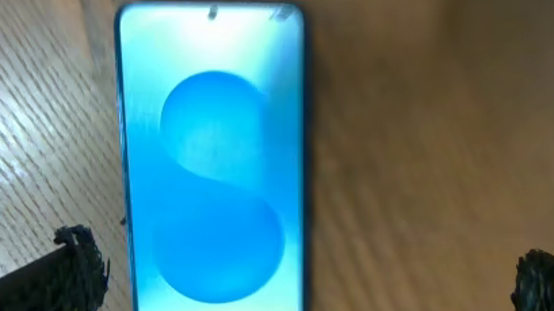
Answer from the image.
How far should the end effector advance along its axis to be level with the phone near column 211, row 54?
Roughly 9.8 cm.
Does the phone near column 211, row 54 appear on the right-hand side relative to the gripper? (yes/no)
no
To have my jaws aim straight at the phone near column 211, row 54, which way in my camera view: up or down?
The answer is up.
